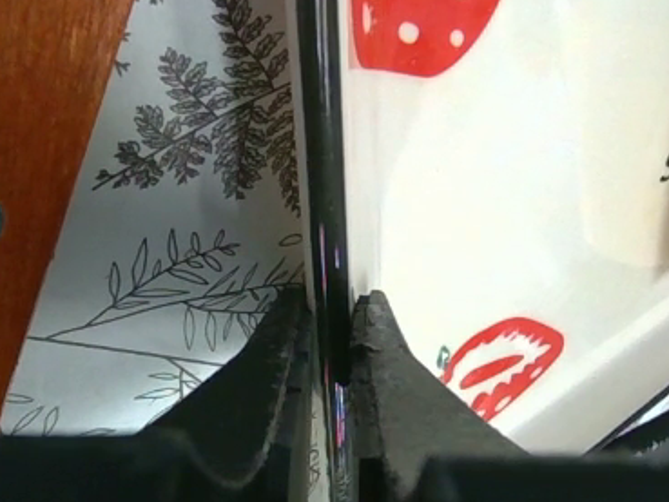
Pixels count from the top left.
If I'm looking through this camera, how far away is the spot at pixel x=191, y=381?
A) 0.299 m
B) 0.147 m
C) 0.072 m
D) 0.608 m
B
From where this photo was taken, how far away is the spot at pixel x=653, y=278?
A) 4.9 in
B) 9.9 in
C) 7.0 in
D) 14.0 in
B
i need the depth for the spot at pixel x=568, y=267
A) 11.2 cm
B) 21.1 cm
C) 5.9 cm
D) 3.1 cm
B
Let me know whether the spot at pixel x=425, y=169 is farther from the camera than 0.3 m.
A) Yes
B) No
B
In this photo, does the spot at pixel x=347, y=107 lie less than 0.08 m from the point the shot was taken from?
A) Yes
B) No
B
